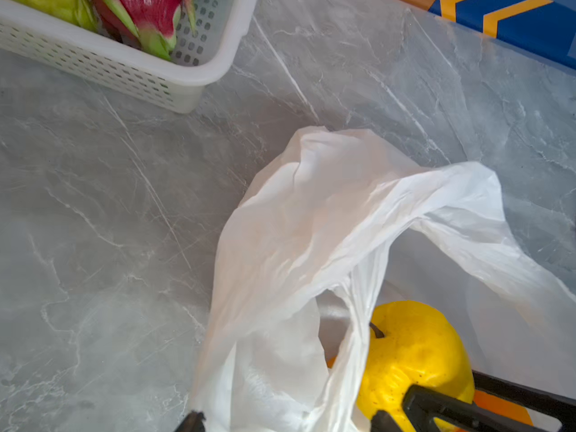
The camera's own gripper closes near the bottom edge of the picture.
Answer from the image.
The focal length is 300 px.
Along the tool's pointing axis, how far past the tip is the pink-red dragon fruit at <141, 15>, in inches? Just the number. 10.6
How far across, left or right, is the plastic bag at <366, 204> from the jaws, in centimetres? right: 4.3
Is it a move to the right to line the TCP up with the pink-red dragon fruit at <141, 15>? no
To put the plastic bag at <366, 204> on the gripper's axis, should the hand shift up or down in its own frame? up
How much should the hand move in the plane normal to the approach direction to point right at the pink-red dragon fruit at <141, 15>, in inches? left: 4.9, up: 5.8
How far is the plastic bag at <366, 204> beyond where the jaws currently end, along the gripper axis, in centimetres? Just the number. 9.3
